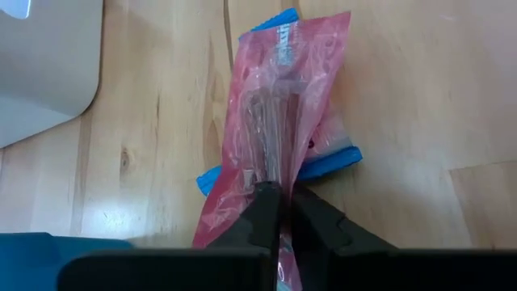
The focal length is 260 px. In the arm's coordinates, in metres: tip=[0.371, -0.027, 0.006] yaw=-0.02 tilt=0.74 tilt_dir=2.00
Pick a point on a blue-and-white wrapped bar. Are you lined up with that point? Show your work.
Blue-and-white wrapped bar: at (324, 164)
Where the gripper would land if lowered vertically: (293, 197)
Gap right in the image ≈ 0.017 m
Gap up in the image ≈ 0.011 m
Image right, in the arm's axes = (cos(yaw), sin(yaw)) = (cos(-0.02), sin(-0.02)) = (1.000, -0.020)
Image up, in the arm's axes = (-sin(yaw), cos(yaw)) = (0.020, 1.000)
Move = gap right * image right + gap up * image up = 0.017 * (1.000, -0.020) + 0.011 * (0.020, 1.000) = (0.017, 0.011) m
New position = tip + move = (0.371, -0.027) + (0.017, 0.011) = (0.388, -0.016) m
Length of the move = sqrt(0.017^2 + 0.011^2) = 0.02025 m
Lined up (within 0.02 m)? 0.02025 >= 0.02, so no
